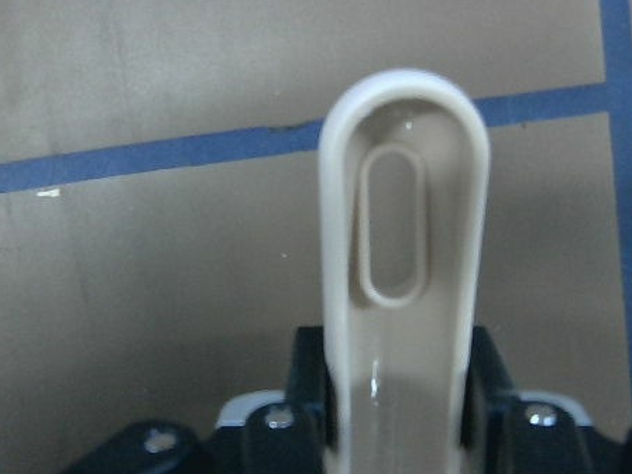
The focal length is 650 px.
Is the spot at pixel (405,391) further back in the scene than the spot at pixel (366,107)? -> Yes
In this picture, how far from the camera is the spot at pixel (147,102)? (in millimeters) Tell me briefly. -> Maybe 221 millimetres.
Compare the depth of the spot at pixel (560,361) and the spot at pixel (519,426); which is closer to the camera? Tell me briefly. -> The spot at pixel (519,426) sits closer.
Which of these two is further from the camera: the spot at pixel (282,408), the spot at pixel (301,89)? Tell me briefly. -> Farther: the spot at pixel (301,89)
